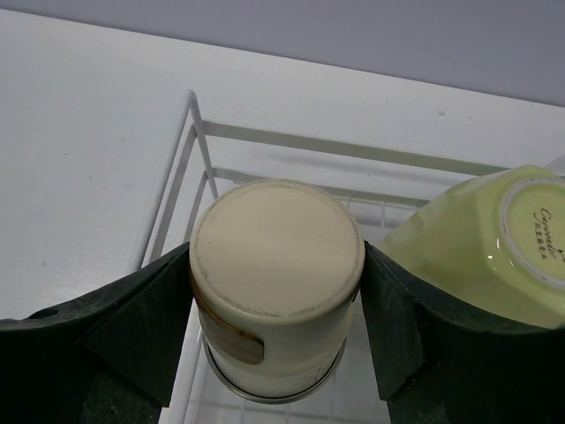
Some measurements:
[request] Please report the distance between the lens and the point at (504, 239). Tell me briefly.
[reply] 13.1 cm.
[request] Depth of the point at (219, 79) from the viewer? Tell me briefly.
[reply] Around 34.1 cm.
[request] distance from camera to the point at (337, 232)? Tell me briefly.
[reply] 13.3 cm from the camera.
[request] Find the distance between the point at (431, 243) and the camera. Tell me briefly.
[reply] Maybe 15.9 cm.
